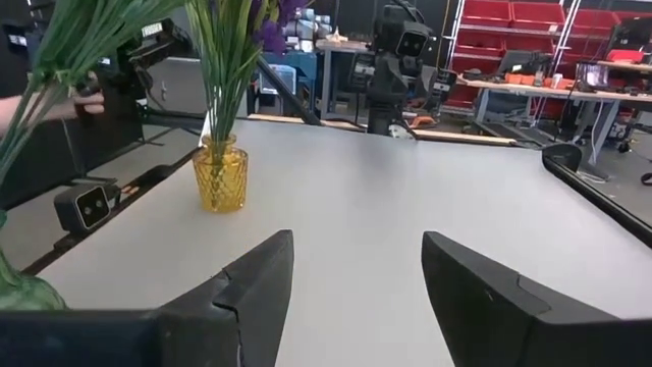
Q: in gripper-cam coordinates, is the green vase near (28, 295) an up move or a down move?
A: Down
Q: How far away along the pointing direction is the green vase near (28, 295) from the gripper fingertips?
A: 6.8 cm
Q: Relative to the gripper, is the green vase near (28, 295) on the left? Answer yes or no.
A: Yes
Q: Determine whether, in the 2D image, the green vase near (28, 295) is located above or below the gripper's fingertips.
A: Below
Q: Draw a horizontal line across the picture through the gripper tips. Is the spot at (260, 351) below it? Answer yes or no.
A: Yes
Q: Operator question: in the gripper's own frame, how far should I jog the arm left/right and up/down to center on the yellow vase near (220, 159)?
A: Left: 15.3 cm / down: 6.5 cm
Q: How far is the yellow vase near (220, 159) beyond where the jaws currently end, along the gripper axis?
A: 32.2 cm
